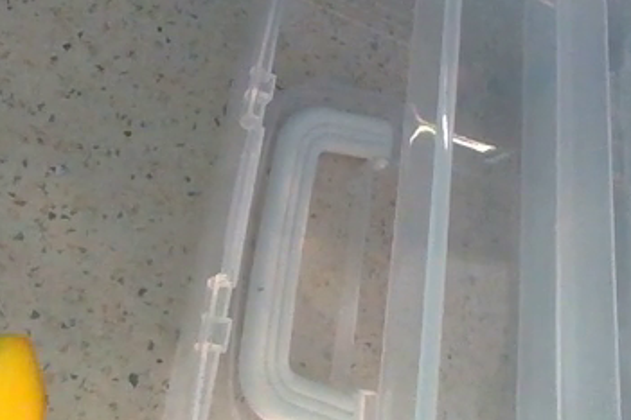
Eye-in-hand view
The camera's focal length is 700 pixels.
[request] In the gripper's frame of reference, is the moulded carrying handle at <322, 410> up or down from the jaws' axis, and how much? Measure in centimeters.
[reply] down 14.3 cm
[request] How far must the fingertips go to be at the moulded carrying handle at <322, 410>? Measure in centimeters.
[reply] 18.4 cm
